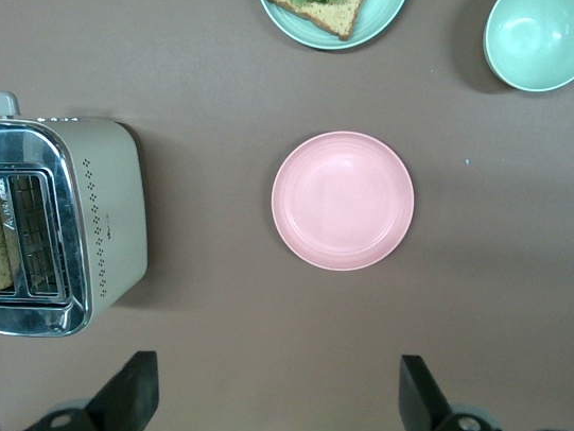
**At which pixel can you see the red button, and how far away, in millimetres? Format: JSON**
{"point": null, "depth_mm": null}

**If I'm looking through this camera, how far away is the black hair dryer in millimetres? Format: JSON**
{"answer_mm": null}

